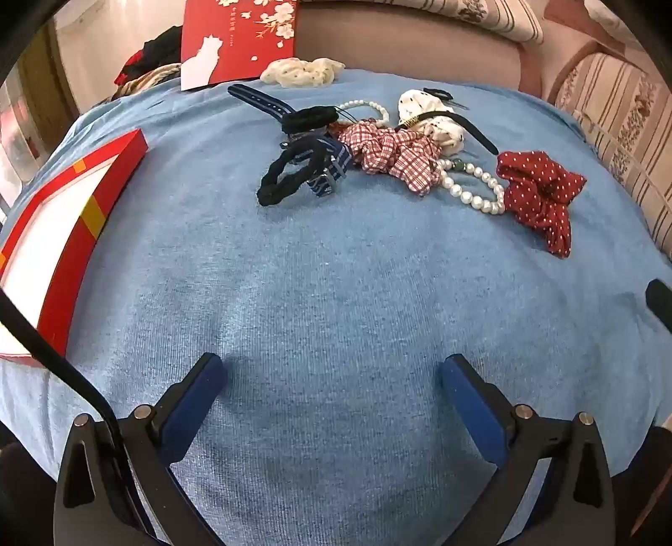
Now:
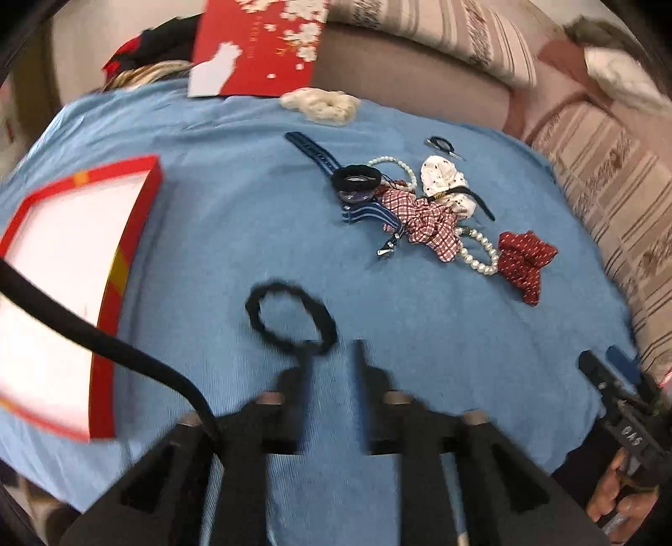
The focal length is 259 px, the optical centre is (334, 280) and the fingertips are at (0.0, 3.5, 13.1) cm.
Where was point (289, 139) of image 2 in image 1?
[235, 94]
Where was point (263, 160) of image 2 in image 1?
[223, 124]
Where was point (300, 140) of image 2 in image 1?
[248, 94]
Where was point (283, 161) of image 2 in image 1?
[242, 120]
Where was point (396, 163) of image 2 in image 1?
[367, 105]
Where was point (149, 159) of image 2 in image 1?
[128, 136]
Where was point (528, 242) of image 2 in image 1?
[538, 162]
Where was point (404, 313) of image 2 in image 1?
[344, 249]
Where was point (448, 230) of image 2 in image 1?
[418, 153]
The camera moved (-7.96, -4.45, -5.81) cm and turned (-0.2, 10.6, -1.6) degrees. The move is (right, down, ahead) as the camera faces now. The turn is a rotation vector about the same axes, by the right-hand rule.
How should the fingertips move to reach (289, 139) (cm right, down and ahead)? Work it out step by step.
Match in image 1: (235, 94)
Lens distortion: too large to triangulate
Estimated depth ~ 23.1 cm
Right of the camera ~ -4.5 cm
Down from the camera ~ -14.3 cm
From the fingertips = (right, down, depth) - fingertips = (-4.5, -14.3, 23.1) - (0.0, 3.5, 13.1) = (-4.5, -17.8, 10.0) cm
Would closing now pinch that exact spot? no
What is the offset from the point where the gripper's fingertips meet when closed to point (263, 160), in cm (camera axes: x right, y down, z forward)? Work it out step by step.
Match in image 1: (223, 124)
Lens distortion: too large to triangulate
Estimated depth ~ 26.3 cm
Right of the camera ~ -8.0 cm
Down from the camera ~ -13.6 cm
From the fingertips = (right, down, depth) - fingertips = (-8.0, -13.6, 26.3) - (0.0, 3.5, 13.1) = (-8.0, -17.1, 13.2) cm
Would closing now pinch that exact spot? no
